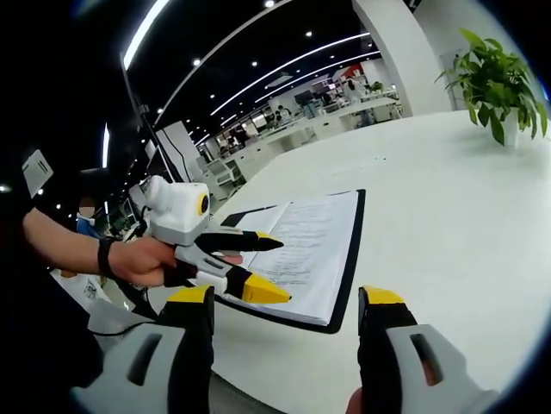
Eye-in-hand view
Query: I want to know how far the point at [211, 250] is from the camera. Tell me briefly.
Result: It's about 249 millimetres away.
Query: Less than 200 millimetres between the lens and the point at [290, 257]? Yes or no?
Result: no
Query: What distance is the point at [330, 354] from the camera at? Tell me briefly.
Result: Close to 151 millimetres.
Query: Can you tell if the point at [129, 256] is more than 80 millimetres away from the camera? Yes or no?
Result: yes
